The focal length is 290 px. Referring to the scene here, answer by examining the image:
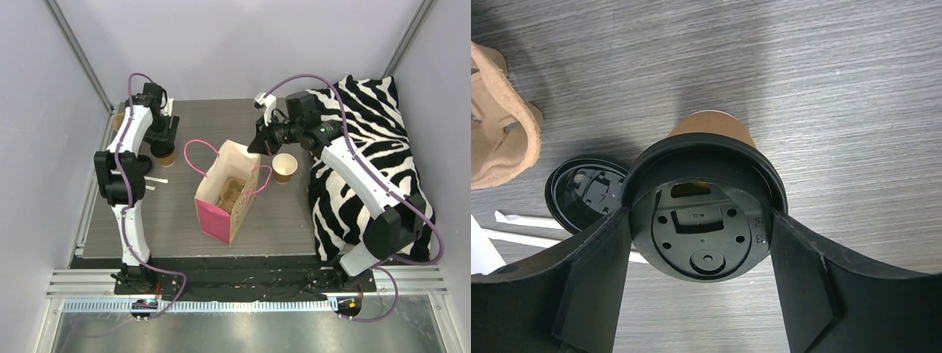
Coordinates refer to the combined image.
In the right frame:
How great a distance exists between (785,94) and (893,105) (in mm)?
78

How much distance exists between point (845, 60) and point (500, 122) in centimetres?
26.5

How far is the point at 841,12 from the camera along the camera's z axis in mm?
179

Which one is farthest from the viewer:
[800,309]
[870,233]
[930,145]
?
[870,233]

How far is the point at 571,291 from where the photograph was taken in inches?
2.71

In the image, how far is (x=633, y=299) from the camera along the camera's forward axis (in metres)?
0.34

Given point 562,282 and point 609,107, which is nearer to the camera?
point 562,282

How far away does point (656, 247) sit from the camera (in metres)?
0.14

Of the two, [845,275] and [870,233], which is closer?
[845,275]

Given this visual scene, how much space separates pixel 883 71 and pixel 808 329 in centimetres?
18.5

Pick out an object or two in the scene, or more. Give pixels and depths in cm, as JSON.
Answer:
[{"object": "loose black lid", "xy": [585, 193], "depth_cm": 25.7}]

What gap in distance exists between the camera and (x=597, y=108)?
0.729ft

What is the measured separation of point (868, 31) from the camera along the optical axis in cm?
18.3

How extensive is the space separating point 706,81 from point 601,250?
0.15 metres

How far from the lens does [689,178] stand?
11.7 cm

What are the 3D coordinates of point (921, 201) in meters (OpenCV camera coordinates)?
(0.181, 0.020, 0.242)

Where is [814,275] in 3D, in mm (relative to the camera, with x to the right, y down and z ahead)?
(29, 26, 77)

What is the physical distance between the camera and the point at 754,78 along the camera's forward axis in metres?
0.20
